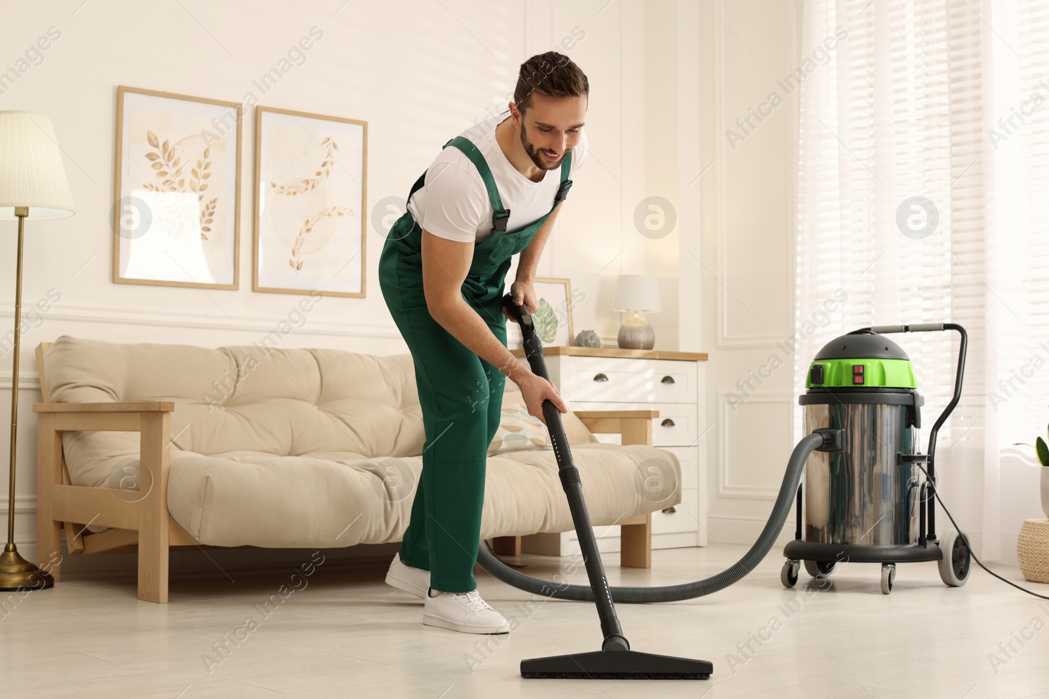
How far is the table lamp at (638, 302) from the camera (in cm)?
461.7
